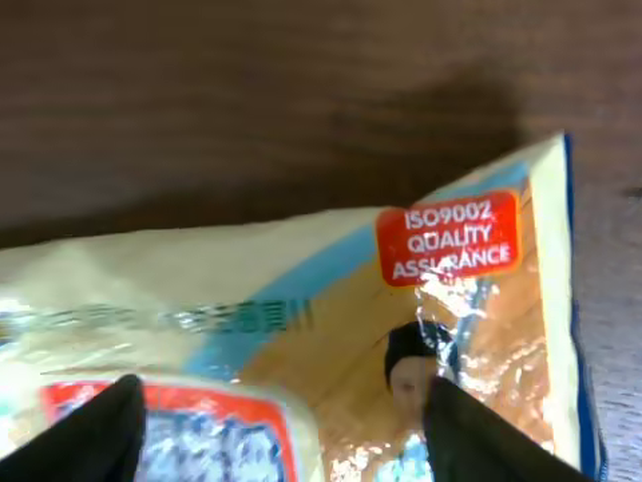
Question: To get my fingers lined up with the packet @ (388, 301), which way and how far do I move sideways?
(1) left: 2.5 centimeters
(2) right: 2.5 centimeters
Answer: 2

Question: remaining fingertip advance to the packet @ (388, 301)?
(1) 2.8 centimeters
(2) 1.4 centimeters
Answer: 2

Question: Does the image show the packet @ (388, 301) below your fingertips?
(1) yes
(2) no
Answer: 2

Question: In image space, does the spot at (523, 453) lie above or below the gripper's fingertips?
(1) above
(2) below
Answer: 2

